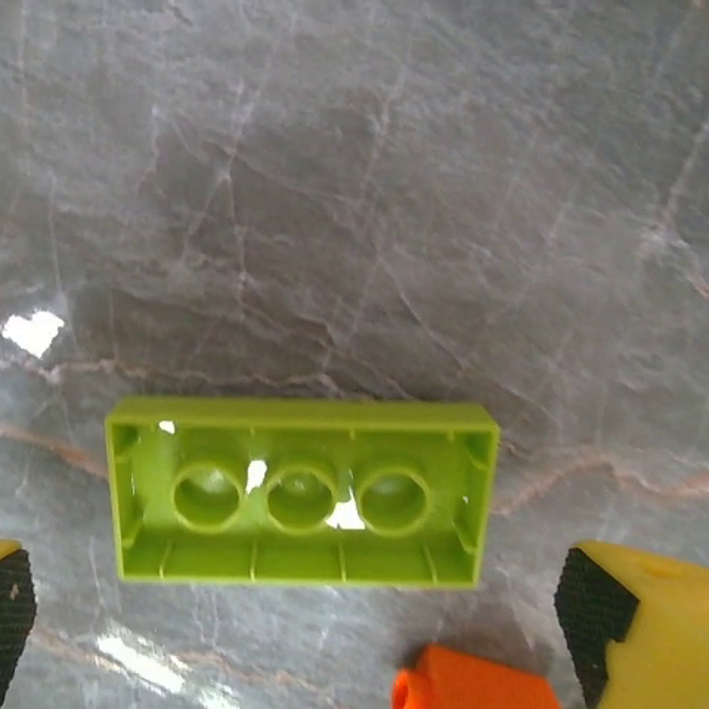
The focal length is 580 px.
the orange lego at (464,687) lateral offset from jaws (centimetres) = right: 3.4
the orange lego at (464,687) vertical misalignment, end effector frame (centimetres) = down: 3.9
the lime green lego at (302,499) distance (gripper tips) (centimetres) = 1.4
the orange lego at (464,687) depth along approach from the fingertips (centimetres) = 0.5
